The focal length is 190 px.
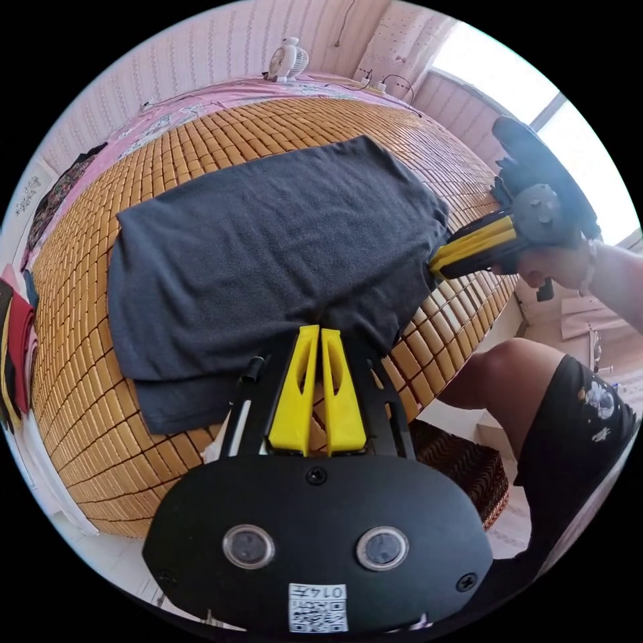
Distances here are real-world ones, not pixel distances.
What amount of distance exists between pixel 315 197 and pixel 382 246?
124mm

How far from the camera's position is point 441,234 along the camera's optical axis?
0.896 feet

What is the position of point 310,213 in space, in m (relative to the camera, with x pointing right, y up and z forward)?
(-0.018, 0.158, 0.233)

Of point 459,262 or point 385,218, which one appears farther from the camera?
point 385,218

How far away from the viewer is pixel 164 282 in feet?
0.586

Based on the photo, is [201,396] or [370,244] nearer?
[201,396]

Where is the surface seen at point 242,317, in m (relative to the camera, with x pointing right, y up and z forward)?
(-0.086, 0.012, 0.189)

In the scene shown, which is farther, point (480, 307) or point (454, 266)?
point (480, 307)

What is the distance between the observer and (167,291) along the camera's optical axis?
178 mm

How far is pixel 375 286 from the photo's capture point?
0.729 ft

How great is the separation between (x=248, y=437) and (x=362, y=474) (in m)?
0.041

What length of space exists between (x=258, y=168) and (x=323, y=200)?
142 mm

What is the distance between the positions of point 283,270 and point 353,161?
0.286m

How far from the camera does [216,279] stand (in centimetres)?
19.2

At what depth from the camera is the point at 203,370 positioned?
0.170m

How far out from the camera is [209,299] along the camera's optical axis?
186mm

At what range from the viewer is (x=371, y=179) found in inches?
10.72

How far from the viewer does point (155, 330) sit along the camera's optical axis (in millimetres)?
166

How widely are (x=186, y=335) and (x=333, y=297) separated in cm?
16.9

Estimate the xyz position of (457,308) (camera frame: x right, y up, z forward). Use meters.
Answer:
(0.205, 0.030, 0.245)

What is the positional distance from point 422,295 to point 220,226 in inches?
11.20
